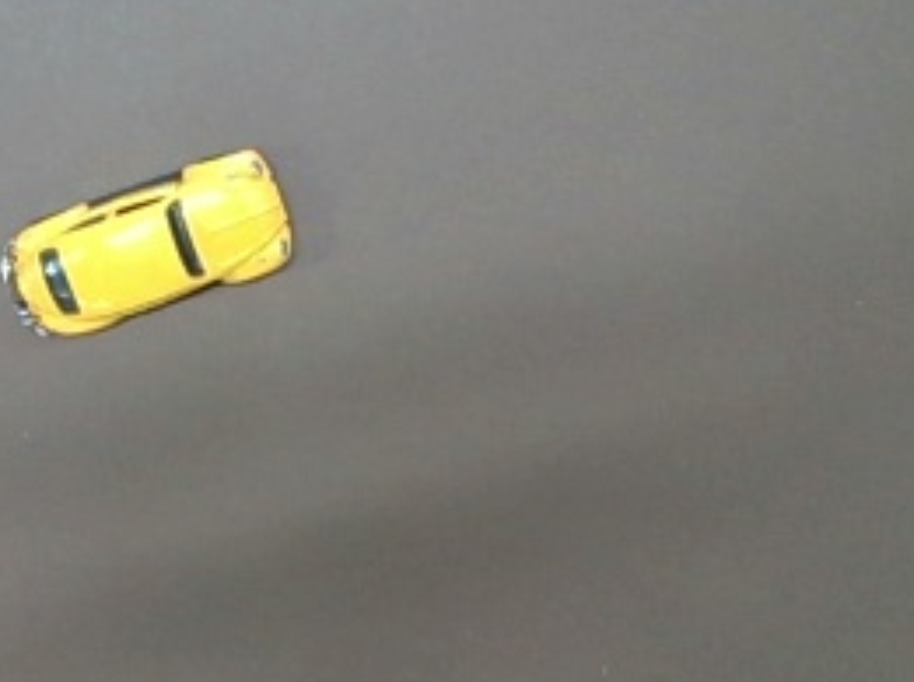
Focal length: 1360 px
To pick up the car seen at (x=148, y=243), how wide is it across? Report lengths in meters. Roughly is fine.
0.04 m.
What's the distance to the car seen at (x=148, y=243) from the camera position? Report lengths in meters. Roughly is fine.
0.50 m.
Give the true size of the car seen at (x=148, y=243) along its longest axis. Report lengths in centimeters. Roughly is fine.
11 cm.
